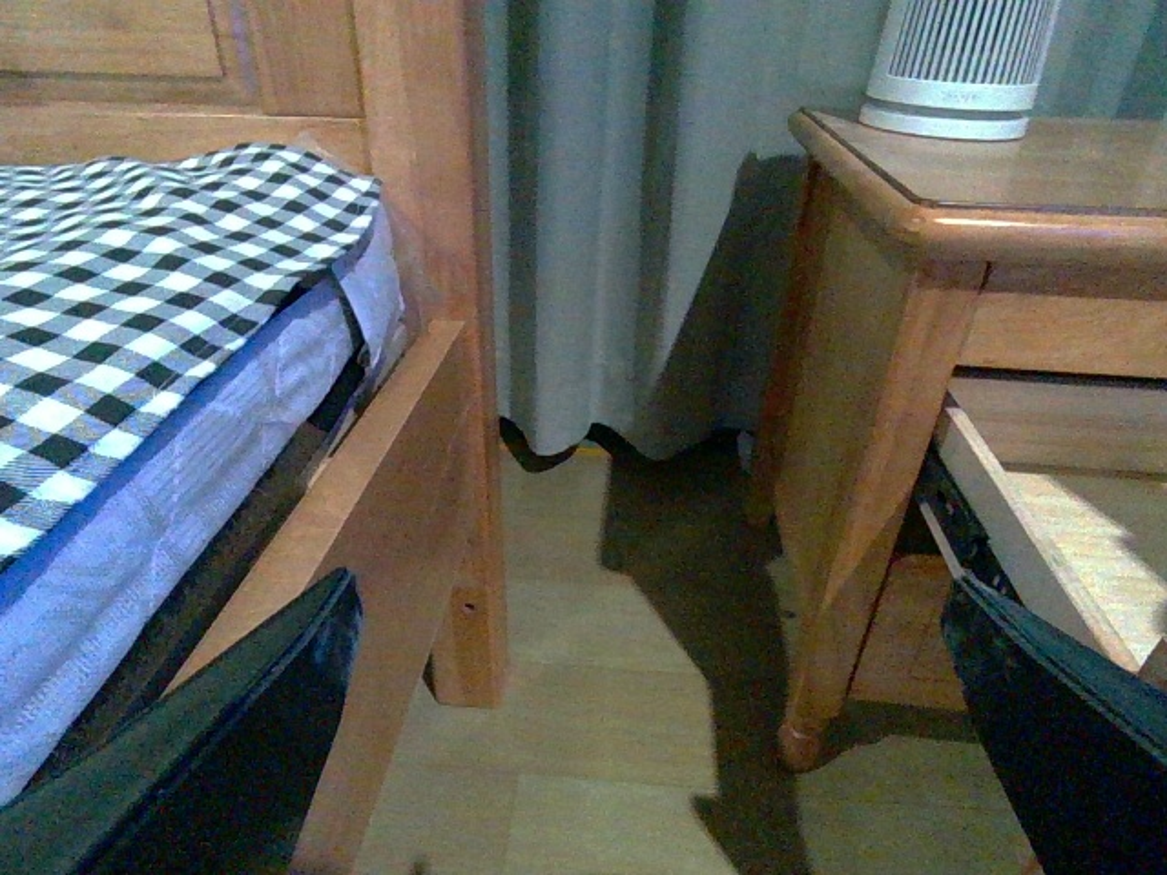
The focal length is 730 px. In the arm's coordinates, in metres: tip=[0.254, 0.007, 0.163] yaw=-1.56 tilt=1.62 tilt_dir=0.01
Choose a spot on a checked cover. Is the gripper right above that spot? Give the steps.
Checked cover: at (143, 272)
Going straight down, the gripper lands: below the picture
Error right in the picture ≈ -0.172 m
Error up in the picture ≈ 0.189 m
Picture right, in the arm's axes = (cos(yaw), sin(yaw)) = (cos(-1.56), sin(-1.56)) = (0.011, -1.000)
Picture up, in the arm's axes = (-sin(yaw), cos(yaw)) = (1.000, 0.011)
Move = error right · picture right + error up · picture up = -0.172 · (0.011, -1.000) + 0.189 · (1.000, 0.011) = (0.187, 0.174) m
New position = tip + move = (0.254, 0.007) + (0.187, 0.174) = (0.441, 0.181) m
Length of the move = √(0.187² + 0.174²) = 0.255 m
Lined up (within 0.02 m)? 0.255 ≥ 0.02, so no
